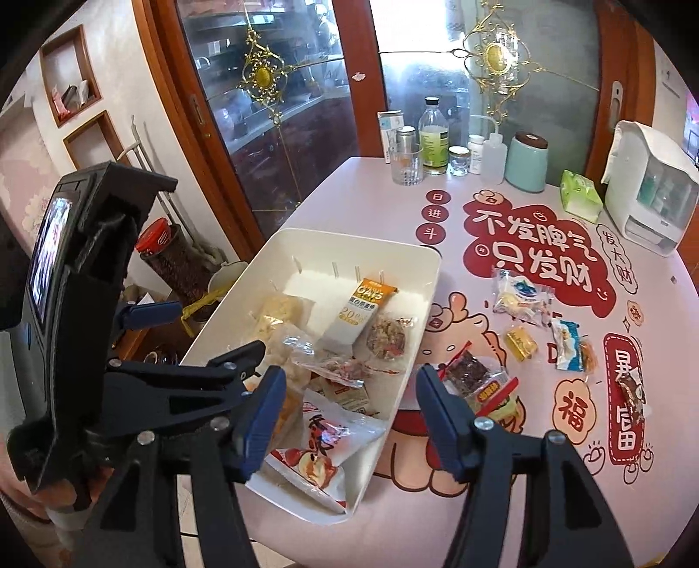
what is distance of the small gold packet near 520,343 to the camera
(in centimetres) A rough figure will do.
I'd say 28 centimetres.

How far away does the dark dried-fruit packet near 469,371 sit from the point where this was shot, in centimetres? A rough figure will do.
Around 27 centimetres.

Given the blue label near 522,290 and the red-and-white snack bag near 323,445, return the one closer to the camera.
The red-and-white snack bag sits closer.

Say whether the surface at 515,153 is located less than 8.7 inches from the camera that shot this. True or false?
false

